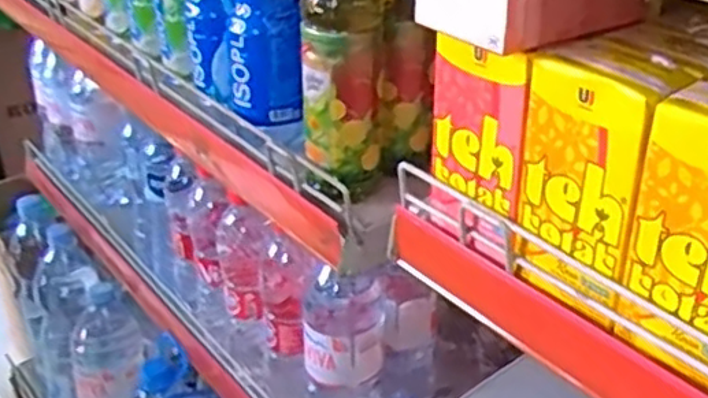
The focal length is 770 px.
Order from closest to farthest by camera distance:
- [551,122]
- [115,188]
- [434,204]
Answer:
[551,122], [434,204], [115,188]

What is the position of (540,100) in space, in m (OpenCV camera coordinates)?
(0.088, -0.047, 0.356)

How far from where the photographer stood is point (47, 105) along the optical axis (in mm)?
1216

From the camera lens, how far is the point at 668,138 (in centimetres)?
30.4

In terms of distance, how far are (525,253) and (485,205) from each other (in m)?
0.034

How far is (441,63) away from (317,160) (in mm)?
175

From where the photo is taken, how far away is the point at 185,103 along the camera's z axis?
2.405 feet

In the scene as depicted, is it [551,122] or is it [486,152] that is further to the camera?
[486,152]

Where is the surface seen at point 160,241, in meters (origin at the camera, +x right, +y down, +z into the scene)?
(-0.232, 0.051, 0.998)

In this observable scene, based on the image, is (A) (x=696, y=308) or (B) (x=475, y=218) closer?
(A) (x=696, y=308)

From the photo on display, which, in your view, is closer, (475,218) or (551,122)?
(551,122)

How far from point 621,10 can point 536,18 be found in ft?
0.233

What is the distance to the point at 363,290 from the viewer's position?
0.686 m

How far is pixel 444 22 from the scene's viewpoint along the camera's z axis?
0.373 meters

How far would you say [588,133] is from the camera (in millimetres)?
341

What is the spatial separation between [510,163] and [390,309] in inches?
13.57

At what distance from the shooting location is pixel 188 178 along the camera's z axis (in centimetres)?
86.5

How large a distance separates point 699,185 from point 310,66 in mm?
295

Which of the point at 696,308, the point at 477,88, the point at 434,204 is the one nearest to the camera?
the point at 696,308

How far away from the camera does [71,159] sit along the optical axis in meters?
1.247

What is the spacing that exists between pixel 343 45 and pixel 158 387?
601 mm

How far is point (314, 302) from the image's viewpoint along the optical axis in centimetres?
70.7

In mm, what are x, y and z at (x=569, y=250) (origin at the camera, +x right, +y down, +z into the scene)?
(106, 26, 372)
